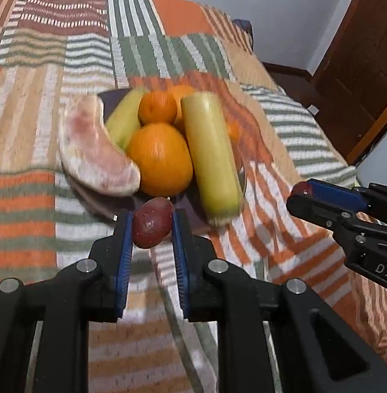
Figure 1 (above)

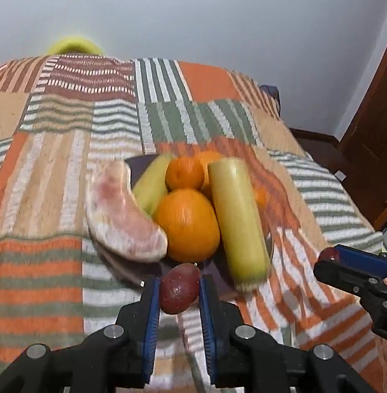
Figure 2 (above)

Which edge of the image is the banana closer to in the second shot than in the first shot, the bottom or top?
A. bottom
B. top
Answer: A. bottom
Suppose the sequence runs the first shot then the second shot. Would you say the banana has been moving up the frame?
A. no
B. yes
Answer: A. no
